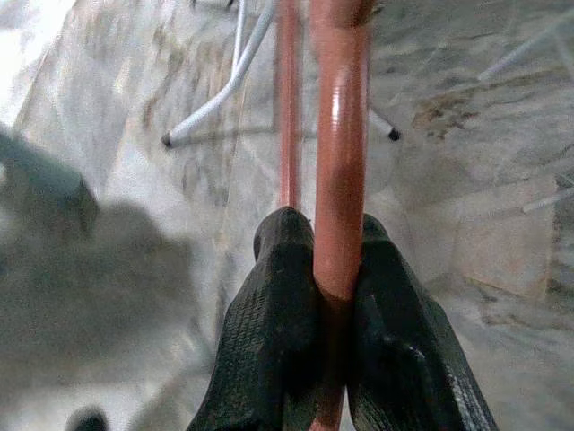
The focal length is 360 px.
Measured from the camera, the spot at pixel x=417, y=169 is 34.9in away.
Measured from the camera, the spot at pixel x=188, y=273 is 31.3in away.
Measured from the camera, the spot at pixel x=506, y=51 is 40.2in away.
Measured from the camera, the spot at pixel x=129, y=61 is 40.7in away.
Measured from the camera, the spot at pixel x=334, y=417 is 2.8in away.
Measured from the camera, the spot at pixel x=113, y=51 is 41.3in away.
